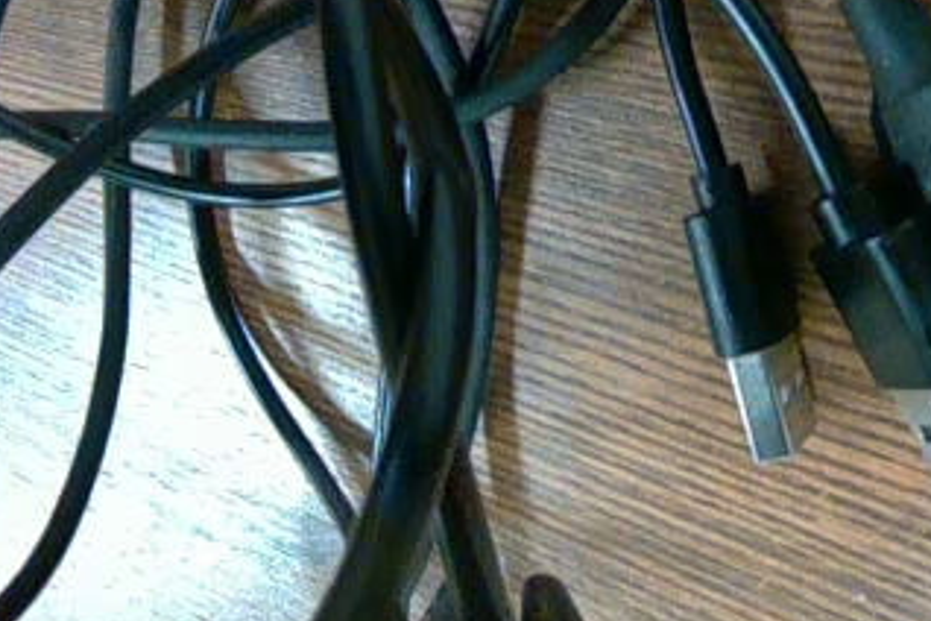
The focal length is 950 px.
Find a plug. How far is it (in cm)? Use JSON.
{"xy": [748, 291], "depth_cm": 10.8}
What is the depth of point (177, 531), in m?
0.18
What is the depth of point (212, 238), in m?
0.16
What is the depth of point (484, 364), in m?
0.13
